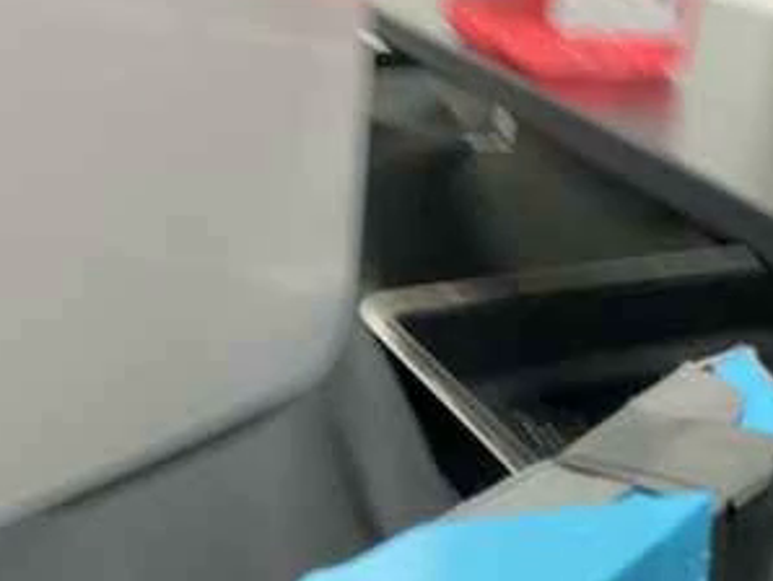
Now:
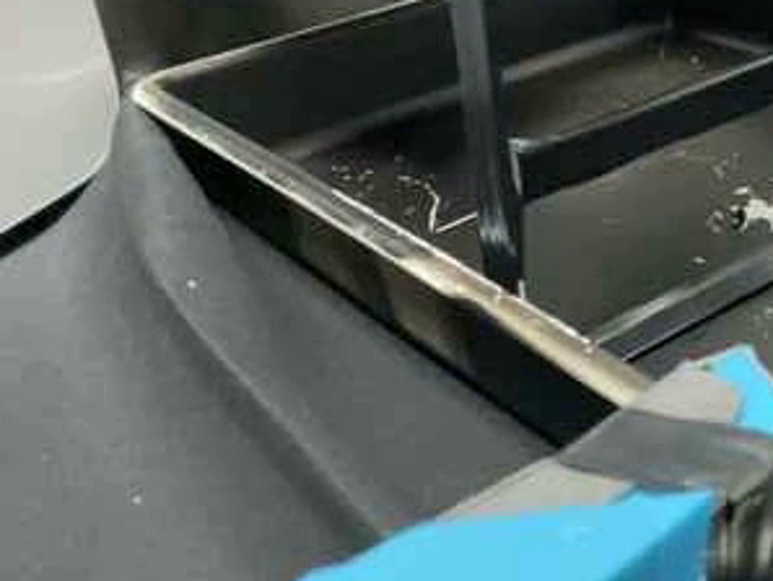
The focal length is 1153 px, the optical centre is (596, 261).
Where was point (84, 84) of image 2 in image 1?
[320, 295]
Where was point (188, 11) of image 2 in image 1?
[386, 206]
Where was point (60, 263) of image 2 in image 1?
[270, 471]
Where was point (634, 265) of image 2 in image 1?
out of view
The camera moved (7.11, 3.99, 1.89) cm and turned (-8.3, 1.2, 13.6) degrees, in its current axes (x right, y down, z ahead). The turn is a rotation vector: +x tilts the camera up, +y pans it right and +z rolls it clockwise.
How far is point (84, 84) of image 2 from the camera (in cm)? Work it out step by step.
In image 1: (320, 295)
Lens distortion: too large to triangulate
Depth by eye ≈ 42.7 cm
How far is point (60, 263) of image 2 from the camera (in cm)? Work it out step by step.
In image 1: (270, 471)
Lens distortion: too large to triangulate
Depth by eye ≈ 39.4 cm
